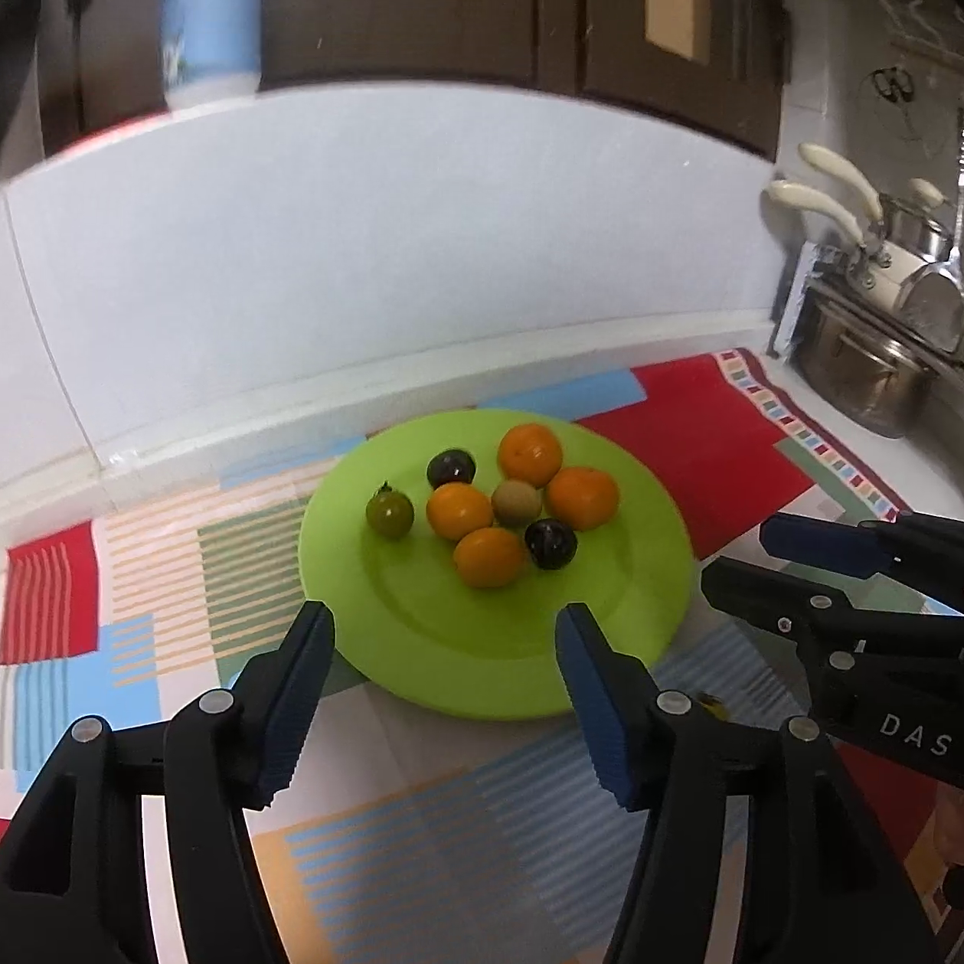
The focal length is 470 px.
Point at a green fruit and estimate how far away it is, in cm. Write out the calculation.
Pixel: (388, 513)
Opposite edges: (370, 500), (411, 527)
Apparent size = √((411 − 370)² + (527 − 500)²) = 49 px
Physical size ≈ 2.7 cm
Depth = focal length × physical size / apparent size = 470 × 2.7 / 49 = 25.9 cm
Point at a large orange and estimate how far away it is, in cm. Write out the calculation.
Pixel: (528, 454)
Opposite edges: (500, 442), (561, 463)
Apparent size = √((561 − 500)² + (463 − 442)²) = 65 px
Physical size ≈ 3.9 cm
Depth = focal length × physical size / apparent size = 470 × 3.9 / 65 = 28.2 cm
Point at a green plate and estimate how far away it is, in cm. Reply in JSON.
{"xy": [452, 648], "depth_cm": 21.2}
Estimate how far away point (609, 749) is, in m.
0.073
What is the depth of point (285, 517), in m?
0.277
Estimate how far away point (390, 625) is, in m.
0.216
